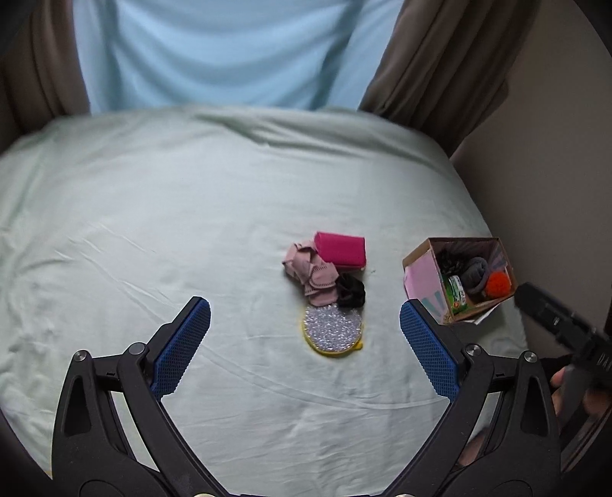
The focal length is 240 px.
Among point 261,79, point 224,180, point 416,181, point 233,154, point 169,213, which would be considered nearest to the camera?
point 169,213

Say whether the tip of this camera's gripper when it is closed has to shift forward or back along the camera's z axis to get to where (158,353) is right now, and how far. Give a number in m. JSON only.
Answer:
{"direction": "back", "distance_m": 0.067}

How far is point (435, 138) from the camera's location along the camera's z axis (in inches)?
34.35

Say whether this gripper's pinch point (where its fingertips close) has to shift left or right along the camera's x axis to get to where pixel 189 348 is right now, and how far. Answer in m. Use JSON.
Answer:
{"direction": "left", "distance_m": 0.048}

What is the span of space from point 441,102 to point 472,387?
1048 millimetres

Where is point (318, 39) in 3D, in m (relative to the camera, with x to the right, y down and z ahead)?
(0.046, -0.715, 0.615)

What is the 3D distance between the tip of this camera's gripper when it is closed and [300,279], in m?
0.239

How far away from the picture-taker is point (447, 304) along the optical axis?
0.337 meters

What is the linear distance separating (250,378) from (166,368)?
279mm

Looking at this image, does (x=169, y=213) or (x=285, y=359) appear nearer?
(x=285, y=359)

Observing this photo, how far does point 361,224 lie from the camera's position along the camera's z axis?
50.1cm

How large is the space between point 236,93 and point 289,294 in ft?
2.548

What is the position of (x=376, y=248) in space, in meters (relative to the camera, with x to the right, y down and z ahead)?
(0.149, 0.019, 0.478)

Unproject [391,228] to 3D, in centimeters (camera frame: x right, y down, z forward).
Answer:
(20.0, -2.4, 52.1)

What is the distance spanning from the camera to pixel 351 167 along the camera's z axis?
0.591 meters

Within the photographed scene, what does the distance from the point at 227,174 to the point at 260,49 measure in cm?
54.4

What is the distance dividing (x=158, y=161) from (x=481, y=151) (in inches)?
44.41

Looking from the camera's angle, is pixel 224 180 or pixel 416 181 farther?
pixel 416 181

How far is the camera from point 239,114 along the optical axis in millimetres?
537

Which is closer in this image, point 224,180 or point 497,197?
point 224,180

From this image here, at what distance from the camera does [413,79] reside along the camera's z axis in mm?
589

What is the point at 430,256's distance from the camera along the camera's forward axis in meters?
0.383

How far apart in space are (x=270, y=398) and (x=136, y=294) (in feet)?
0.861

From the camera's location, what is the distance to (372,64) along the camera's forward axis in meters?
0.697

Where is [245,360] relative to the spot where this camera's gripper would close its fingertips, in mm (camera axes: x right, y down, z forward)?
(-88, 143, 173)

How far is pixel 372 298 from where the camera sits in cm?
41.5

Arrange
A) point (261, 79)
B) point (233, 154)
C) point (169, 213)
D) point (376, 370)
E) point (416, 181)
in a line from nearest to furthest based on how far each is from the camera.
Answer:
1. point (376, 370)
2. point (169, 213)
3. point (233, 154)
4. point (416, 181)
5. point (261, 79)
